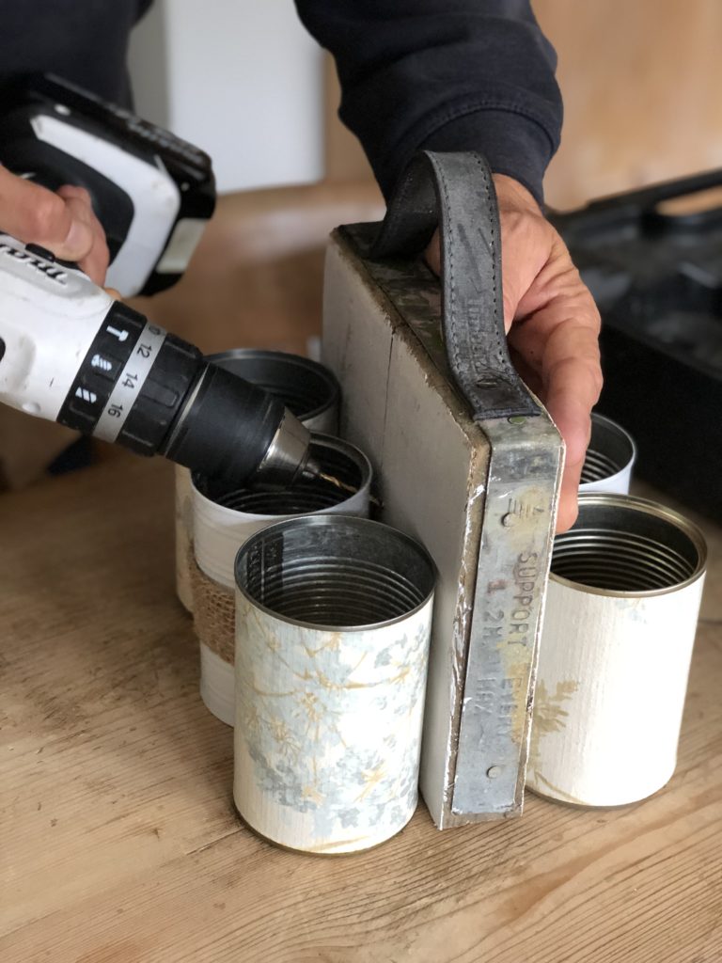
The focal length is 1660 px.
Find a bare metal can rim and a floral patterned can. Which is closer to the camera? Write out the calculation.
Bare metal can rim: at (336, 572), depth ≈ 65.0 cm
Floral patterned can: at (329, 680), depth ≈ 58.8 cm
Comparison: 58.8 < 65.0
Closer to the camera: floral patterned can
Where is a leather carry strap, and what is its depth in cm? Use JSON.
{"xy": [462, 272], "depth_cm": 61.4}
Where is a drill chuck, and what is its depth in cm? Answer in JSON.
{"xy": [237, 432], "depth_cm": 65.5}
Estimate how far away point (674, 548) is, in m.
0.667
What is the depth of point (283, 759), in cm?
60.9
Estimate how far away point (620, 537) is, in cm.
67.9
